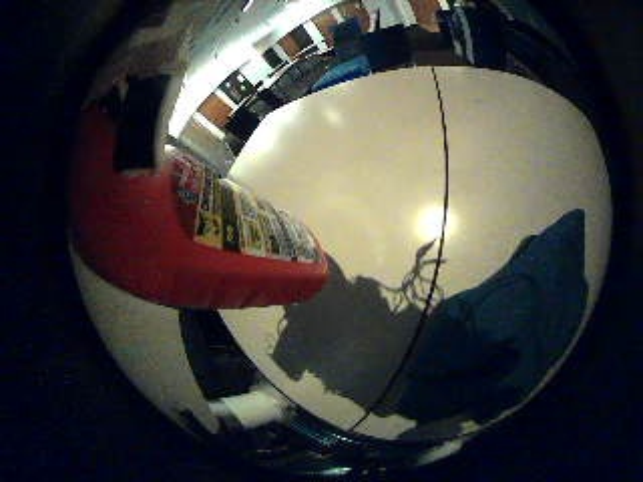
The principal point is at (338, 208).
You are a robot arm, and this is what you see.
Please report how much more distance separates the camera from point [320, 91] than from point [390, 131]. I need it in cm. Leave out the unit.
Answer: 26.7
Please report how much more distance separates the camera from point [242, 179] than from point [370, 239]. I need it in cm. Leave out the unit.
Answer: 29.6
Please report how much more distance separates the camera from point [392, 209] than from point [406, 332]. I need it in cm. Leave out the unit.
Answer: 7.2
